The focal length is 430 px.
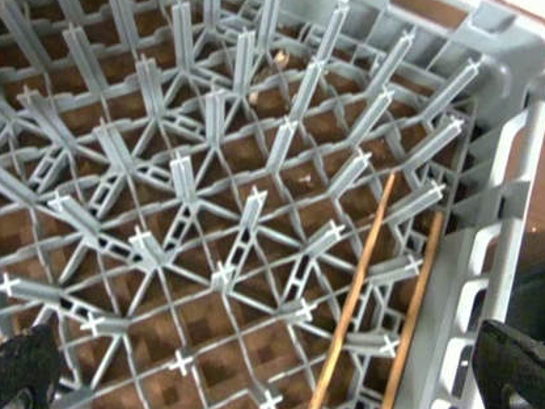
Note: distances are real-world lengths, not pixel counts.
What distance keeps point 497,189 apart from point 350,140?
120 millimetres

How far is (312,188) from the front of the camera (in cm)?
36.3

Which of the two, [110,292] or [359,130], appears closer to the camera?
[110,292]

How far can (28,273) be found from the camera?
0.31 meters

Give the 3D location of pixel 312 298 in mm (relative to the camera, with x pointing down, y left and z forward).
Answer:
(73, -31, 333)

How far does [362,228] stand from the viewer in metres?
0.35

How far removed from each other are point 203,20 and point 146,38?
55mm

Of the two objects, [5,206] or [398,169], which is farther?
[398,169]

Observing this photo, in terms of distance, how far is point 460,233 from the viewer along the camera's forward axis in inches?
12.85

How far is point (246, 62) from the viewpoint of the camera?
0.33 meters

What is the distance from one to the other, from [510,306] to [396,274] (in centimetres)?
12.2

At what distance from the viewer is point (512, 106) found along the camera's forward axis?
345 millimetres

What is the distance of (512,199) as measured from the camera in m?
0.29

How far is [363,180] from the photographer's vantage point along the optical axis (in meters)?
0.36

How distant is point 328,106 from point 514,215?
17.7cm

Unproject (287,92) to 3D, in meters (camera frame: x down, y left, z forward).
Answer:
(-0.102, -0.013, 0.384)

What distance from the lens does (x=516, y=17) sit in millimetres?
327

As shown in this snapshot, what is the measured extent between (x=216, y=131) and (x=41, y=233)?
0.15 m

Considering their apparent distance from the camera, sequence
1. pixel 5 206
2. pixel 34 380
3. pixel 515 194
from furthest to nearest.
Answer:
pixel 5 206 > pixel 515 194 > pixel 34 380

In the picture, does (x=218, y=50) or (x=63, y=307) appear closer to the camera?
(x=63, y=307)

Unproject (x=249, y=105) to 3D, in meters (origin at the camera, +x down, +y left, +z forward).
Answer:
(-0.087, 0.020, 0.372)

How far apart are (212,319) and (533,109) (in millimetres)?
283

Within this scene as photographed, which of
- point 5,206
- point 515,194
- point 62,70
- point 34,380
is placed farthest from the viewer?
point 62,70
